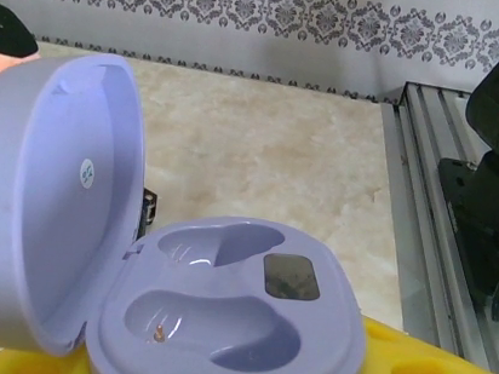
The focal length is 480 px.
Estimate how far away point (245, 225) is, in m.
0.10
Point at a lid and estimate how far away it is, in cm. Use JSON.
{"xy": [49, 174], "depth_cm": 7.4}
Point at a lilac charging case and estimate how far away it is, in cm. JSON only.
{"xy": [218, 326], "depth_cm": 7.1}
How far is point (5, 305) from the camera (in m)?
0.05
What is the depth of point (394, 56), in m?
0.68
